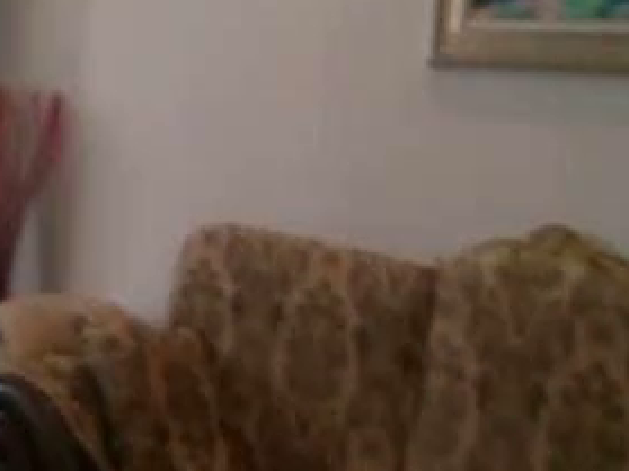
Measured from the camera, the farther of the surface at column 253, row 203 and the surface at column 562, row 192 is the surface at column 253, row 203.
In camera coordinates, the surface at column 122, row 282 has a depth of 2.57 meters.
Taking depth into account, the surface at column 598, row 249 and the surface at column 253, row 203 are 1.03 meters apart.
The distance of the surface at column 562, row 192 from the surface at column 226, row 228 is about 0.93 meters.
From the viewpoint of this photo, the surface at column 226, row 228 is 2.15 meters away.
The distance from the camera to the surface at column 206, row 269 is 2.11 meters.
